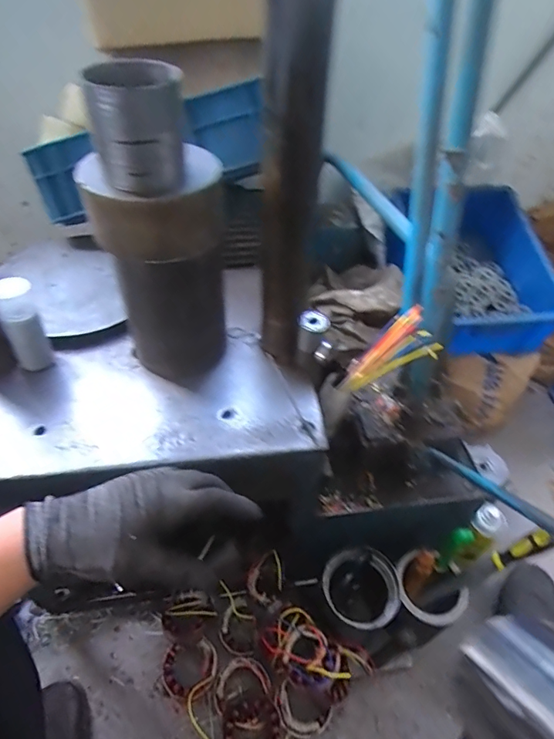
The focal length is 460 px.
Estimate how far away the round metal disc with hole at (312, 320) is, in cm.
61.1
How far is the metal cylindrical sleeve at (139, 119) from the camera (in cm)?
44.9
